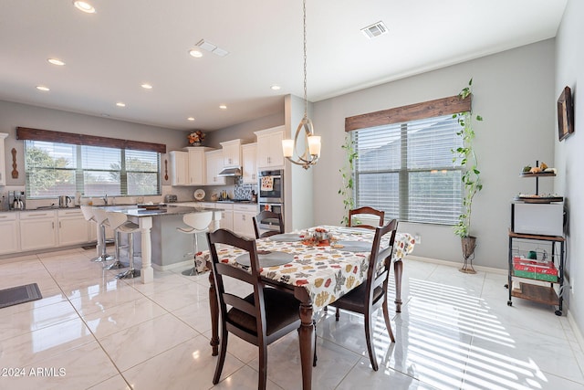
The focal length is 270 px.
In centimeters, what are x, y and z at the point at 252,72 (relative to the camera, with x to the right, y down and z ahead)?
(-58, -179, 388)

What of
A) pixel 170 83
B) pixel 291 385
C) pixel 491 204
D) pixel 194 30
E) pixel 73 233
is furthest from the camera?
pixel 73 233

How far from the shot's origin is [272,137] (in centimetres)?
528

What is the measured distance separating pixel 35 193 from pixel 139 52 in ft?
13.3

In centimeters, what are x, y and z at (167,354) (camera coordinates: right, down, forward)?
(-90, 116, 192)

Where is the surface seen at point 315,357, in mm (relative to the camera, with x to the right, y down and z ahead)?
(157, 1093, 1786)

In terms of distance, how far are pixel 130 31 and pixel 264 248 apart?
271 centimetres

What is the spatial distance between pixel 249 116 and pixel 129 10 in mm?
3794

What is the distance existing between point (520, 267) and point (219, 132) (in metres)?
6.91

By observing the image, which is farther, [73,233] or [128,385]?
[73,233]

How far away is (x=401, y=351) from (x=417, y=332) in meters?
0.33

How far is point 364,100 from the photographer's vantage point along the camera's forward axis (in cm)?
454

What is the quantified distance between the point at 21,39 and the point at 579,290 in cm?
578

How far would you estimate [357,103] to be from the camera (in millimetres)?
4621

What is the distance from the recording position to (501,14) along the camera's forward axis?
264 cm

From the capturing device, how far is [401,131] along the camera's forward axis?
4.20 meters

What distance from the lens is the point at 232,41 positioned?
3049 millimetres

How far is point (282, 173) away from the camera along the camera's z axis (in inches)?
197

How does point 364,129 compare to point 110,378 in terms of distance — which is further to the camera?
point 364,129

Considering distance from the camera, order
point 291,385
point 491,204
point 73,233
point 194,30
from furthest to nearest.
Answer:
point 73,233
point 491,204
point 194,30
point 291,385

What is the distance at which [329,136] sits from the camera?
16.3 ft

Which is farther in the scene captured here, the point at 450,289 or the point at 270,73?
the point at 270,73

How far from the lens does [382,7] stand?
8.25ft
